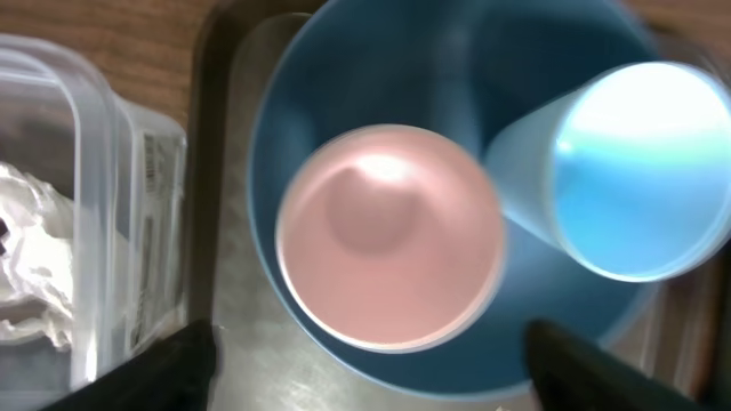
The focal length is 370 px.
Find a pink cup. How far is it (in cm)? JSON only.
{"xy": [363, 262], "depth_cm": 13.5}
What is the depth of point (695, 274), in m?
0.228
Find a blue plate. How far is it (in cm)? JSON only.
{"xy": [442, 66], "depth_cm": 20.3}
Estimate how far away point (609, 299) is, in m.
0.186
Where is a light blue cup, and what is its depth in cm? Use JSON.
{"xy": [610, 163], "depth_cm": 17.1}
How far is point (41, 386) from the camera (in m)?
0.197
